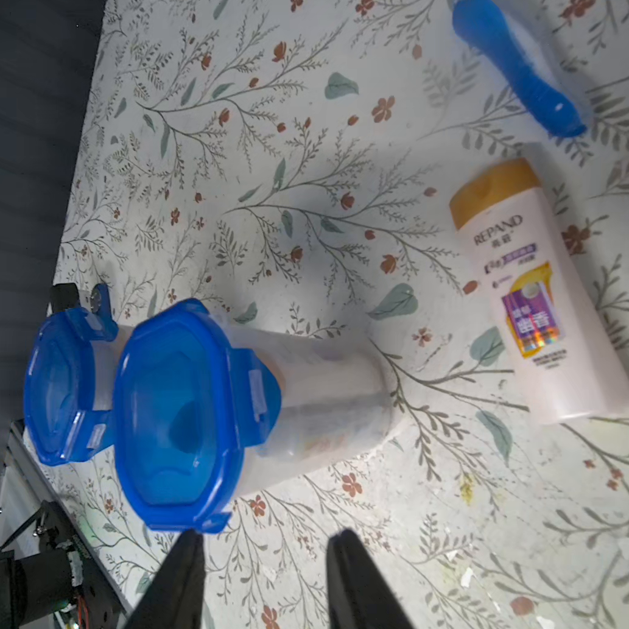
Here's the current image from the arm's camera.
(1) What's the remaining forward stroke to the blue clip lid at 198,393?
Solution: Roughly 67 millimeters
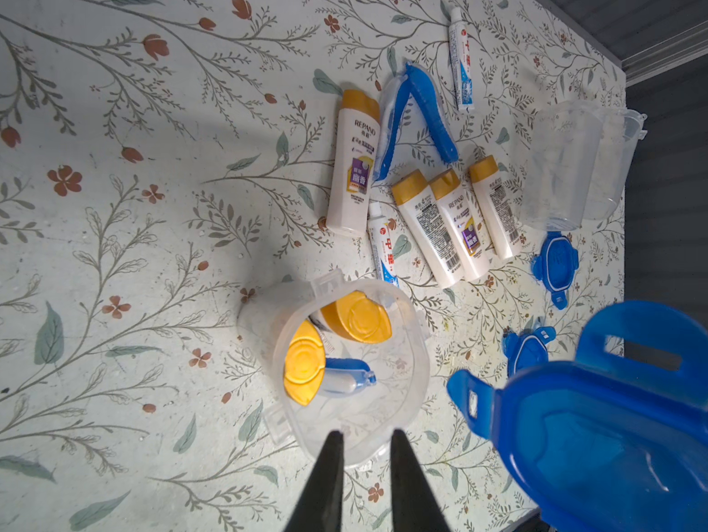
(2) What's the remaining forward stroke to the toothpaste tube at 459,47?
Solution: Roughly 353 millimeters
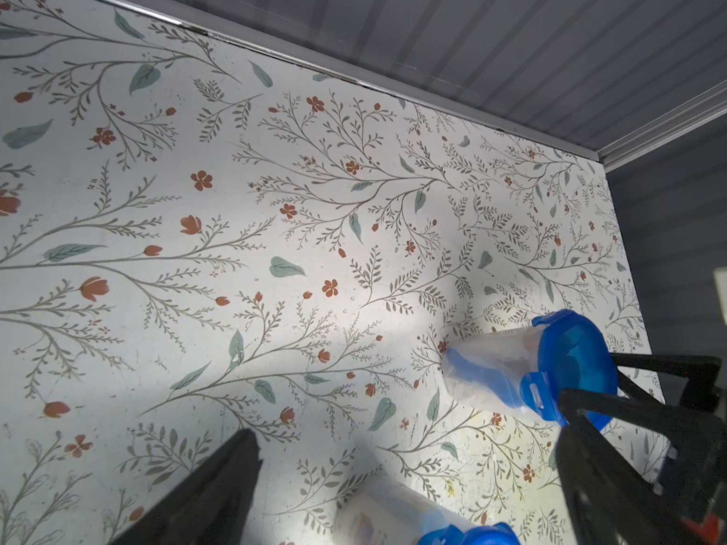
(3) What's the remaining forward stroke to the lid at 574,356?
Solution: Roughly 120 millimeters
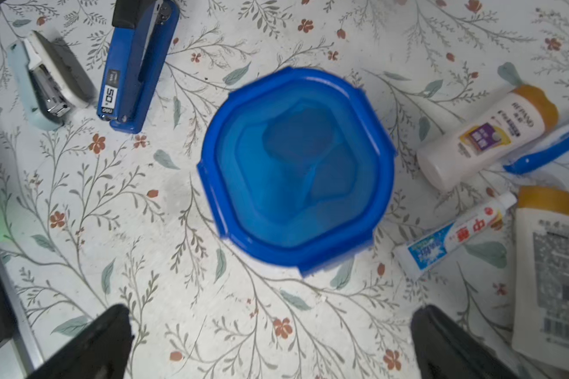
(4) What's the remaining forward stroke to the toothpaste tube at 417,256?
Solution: Roughly 118 millimeters
